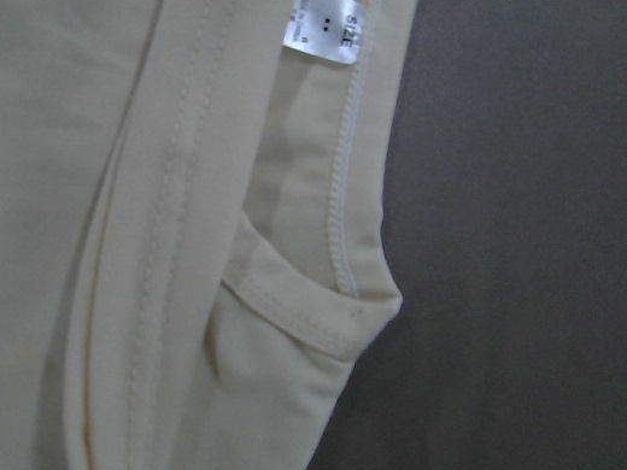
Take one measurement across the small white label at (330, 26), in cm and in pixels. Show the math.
Real size ≈ 2.3 cm
Endpoints: (290, 14), (361, 35)
Size in pixels = √((361 - 290)² + (35 - 14)²) = 74 px
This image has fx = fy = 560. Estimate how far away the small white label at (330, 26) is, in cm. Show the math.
Distance = focal length × real size / size in pixels = 560 × 2.3 / 74 = 17.4 cm
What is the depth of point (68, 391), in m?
0.145
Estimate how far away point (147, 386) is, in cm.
14.9
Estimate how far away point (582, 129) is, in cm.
18.5
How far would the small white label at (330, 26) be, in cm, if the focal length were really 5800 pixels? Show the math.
Distance = focal length × real size / size in pixels = 5800 × 2.3 / 74 = 180.3 cm
